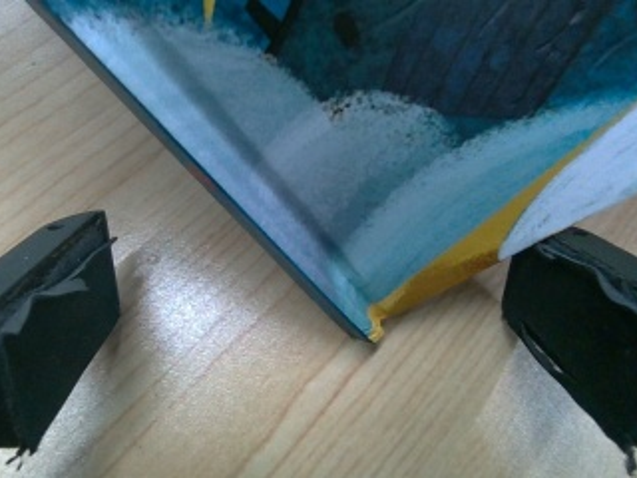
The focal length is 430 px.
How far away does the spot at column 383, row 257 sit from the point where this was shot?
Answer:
3.6 inches
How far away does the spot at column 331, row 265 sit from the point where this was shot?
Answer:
3.5 inches
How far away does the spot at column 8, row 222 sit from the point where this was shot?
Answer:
3.8 inches
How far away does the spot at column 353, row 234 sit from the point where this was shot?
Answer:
3.6 inches
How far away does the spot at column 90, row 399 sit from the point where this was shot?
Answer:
3.4 inches
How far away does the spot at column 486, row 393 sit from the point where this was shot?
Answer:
3.8 inches
